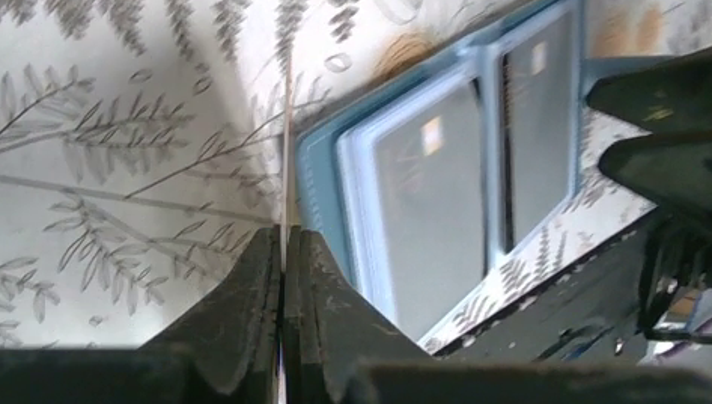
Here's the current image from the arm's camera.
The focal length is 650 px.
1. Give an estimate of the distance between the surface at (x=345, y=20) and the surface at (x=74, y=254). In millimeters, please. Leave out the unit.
96
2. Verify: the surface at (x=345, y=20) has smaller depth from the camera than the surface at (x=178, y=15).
No
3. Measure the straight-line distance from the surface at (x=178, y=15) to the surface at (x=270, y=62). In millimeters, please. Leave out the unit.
30
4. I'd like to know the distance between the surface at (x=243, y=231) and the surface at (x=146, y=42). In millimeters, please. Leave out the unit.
60
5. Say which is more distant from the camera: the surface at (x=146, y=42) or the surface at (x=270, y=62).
surface at (x=270, y=62)
